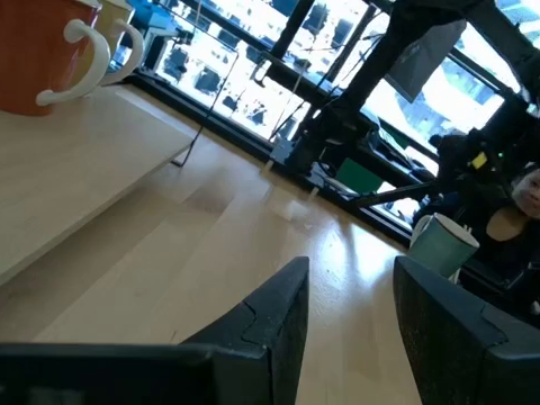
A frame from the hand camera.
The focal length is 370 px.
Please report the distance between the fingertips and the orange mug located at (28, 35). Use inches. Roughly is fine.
Approx. 14 inches.
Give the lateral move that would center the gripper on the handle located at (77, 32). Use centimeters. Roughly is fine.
22 centimeters to the left.
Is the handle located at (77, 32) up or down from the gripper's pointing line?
Up.
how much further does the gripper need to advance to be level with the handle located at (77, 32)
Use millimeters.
Approx. 254 millimeters.
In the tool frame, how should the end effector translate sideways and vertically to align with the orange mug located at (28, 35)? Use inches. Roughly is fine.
10 inches to the left, then 3 inches up.
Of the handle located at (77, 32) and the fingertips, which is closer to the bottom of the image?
The fingertips.
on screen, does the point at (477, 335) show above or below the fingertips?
Below.
